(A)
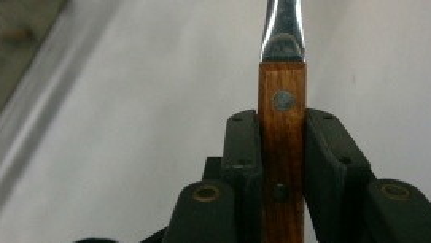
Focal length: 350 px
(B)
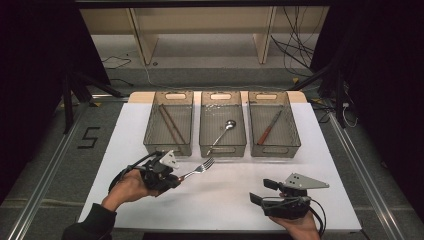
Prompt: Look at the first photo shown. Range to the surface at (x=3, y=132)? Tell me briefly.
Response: Approximately 17.9 cm.

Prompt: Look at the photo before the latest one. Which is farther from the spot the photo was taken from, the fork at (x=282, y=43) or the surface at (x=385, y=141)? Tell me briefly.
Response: The surface at (x=385, y=141), by depth.

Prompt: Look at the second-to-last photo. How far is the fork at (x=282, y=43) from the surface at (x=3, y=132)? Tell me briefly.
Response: Around 15.3 cm.

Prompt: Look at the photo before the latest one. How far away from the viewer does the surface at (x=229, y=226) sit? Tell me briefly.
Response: Roughly 6.0 cm from the viewpoint.

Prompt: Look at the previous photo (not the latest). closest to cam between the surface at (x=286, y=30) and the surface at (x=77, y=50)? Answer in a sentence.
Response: It's the surface at (x=286, y=30).

